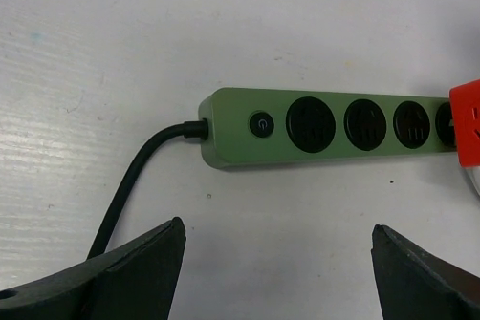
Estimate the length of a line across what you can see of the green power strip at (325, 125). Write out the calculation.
Actual size ≈ 4.5 cm
Opposite edges: (324, 92), (328, 159)
Apparent size = √((328 - 324)² + (159 - 92)²) = 67 px
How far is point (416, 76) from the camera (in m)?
0.331
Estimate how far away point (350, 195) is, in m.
0.293
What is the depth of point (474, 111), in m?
0.257
